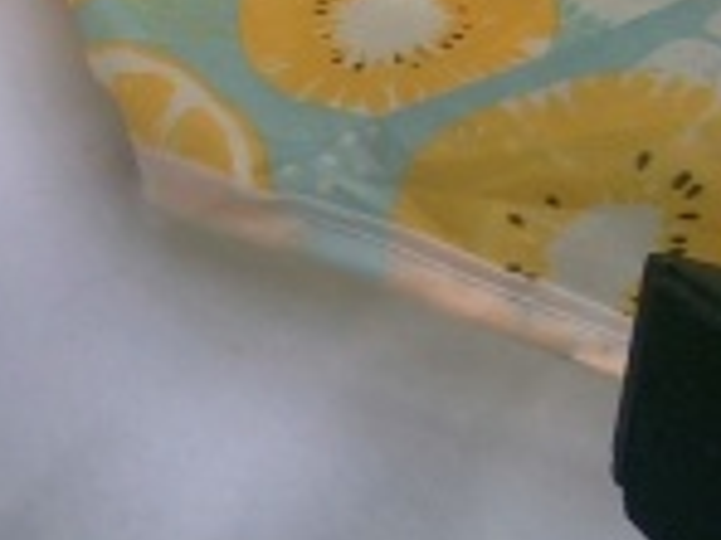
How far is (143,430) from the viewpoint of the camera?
5.43 inches

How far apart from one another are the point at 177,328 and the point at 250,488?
0.082ft

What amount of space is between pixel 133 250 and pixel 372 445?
0.142 ft

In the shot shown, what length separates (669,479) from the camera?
97mm

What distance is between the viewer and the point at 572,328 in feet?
0.52

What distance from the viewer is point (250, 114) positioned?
14.8 cm

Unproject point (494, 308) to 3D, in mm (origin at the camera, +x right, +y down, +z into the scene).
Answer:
(18, 5, 158)

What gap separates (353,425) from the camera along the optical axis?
0.15 meters

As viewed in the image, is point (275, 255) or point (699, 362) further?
point (275, 255)

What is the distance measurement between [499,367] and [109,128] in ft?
0.23

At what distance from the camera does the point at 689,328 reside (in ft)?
0.31

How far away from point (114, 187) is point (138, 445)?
0.04 meters

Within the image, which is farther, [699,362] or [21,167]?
[21,167]

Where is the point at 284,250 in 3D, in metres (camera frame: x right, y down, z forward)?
(-0.011, -0.003, 0.157)

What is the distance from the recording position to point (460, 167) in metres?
0.15

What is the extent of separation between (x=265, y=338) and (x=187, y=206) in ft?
0.07

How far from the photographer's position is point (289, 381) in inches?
5.84

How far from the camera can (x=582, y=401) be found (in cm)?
16.1

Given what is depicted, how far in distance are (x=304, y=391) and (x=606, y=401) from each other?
1.73 inches

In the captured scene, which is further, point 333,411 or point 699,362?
point 333,411

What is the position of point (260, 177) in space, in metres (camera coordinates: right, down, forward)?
(-0.014, -0.013, 0.144)
